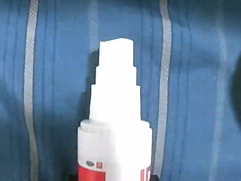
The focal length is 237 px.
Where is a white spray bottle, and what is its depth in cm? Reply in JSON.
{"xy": [114, 166], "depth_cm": 9.1}
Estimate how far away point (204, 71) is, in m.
0.11
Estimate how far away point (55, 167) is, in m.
0.12
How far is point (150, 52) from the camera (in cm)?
11.0
